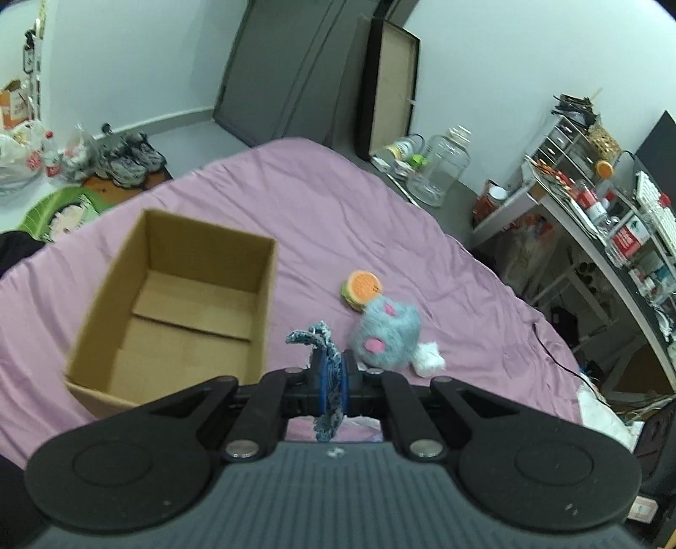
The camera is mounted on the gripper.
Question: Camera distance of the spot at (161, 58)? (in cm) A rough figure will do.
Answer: 94 cm

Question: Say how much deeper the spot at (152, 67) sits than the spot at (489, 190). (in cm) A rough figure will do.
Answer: 18 cm

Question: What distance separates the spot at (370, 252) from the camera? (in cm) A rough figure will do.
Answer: 51 cm

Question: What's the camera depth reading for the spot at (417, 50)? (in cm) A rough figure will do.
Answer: 84 cm

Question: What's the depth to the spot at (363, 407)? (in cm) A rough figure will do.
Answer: 10 cm

